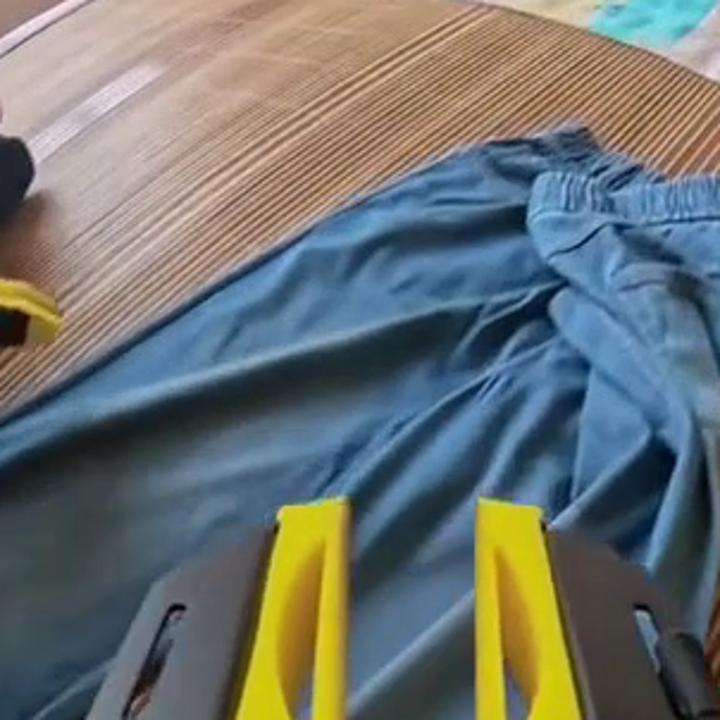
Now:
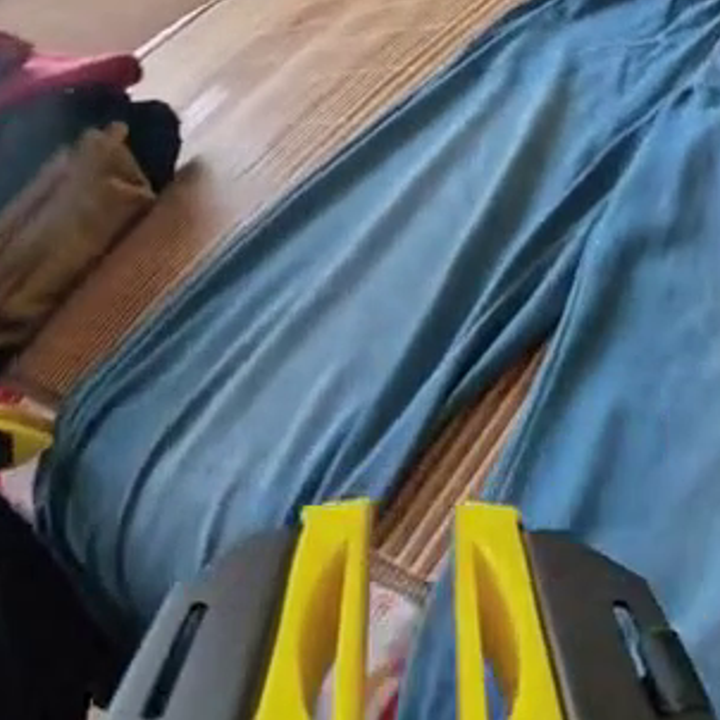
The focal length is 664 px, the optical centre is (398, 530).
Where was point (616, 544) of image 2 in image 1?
out of view
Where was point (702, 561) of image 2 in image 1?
out of view
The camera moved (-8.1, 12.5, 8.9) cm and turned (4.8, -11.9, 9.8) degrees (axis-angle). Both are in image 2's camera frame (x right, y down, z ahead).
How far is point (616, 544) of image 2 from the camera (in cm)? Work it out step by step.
Same point in image 1: out of view, so can't triangulate
Depth by eye ≈ 21.9 cm
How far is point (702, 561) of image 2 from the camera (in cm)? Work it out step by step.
Same point in image 1: out of view, so can't triangulate
Depth by eye ≈ 20.4 cm
